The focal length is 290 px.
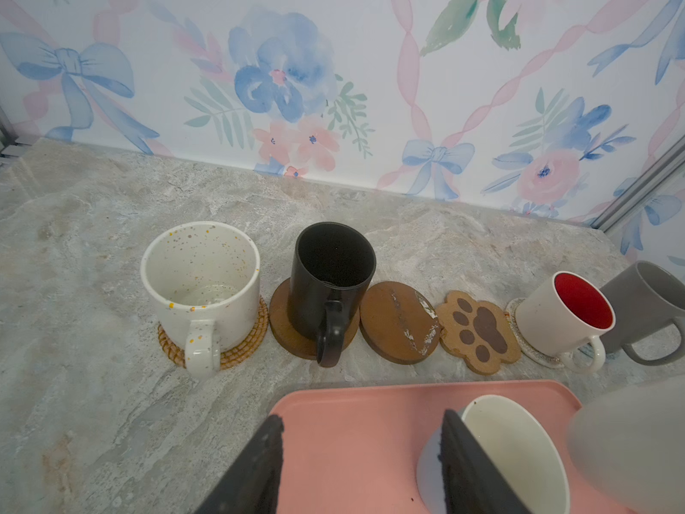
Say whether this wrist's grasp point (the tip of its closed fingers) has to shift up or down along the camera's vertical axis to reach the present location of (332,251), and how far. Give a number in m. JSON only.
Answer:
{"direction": "up", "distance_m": 0.057}

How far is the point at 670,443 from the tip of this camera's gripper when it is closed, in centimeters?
20.0

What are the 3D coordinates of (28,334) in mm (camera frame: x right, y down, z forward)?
(-288, 67, 280)

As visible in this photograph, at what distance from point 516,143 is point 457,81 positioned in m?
0.181

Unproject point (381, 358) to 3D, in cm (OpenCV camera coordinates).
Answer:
(4.7, 11.3, 33.7)

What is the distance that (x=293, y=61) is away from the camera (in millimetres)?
423

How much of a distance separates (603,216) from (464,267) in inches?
20.44

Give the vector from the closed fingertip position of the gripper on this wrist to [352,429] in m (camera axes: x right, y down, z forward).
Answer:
(0.005, 0.106, 0.185)

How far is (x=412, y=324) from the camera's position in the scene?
0.364 metres

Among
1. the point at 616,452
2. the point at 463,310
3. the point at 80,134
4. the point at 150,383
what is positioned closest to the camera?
the point at 616,452

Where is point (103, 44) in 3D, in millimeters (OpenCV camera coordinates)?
(-309, -258, 396)

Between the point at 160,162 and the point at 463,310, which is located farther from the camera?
the point at 160,162

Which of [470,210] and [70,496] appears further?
[470,210]

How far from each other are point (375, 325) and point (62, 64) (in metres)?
0.525

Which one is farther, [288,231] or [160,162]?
[160,162]

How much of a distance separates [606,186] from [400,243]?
550mm

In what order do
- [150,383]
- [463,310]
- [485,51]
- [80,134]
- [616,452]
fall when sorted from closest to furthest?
[616,452] < [150,383] < [463,310] < [485,51] < [80,134]

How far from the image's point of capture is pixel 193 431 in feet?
0.844

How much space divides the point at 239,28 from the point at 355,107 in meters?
0.185

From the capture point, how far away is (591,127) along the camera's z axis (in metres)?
0.528

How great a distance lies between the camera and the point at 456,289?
1.414 feet

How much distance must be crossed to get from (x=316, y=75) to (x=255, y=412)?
0.425 metres

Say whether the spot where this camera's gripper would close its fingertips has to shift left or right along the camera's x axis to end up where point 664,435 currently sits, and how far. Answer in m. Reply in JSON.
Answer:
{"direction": "right", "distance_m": 0.185}

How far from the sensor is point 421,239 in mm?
485

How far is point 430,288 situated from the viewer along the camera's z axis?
0.420 metres

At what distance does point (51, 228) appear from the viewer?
0.353 metres

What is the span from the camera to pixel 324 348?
254 mm
